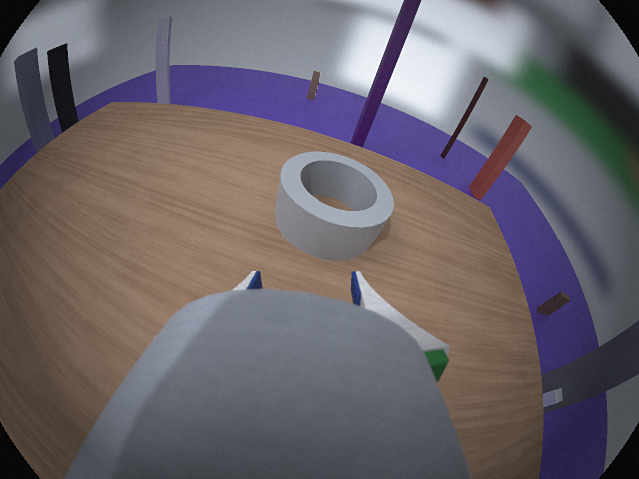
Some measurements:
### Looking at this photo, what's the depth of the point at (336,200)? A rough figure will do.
Approx. 11 in.

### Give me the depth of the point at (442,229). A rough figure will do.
Approx. 11 in.

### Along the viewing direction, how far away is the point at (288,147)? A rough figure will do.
Approx. 13 in.

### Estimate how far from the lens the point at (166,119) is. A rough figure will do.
Approx. 12 in.

